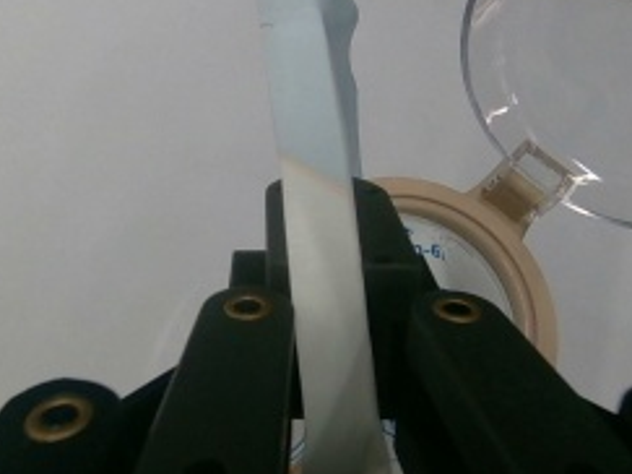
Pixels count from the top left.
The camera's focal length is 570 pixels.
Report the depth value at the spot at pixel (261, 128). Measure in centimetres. Roughly 27 cm.
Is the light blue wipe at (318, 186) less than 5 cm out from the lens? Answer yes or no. No.
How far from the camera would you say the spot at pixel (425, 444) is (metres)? Roughly 0.08 m.
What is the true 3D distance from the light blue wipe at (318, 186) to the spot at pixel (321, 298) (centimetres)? Roughly 2 cm.
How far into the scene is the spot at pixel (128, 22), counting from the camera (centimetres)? Roughly 28 cm.
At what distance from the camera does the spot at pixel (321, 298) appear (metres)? Roughly 0.09 m.
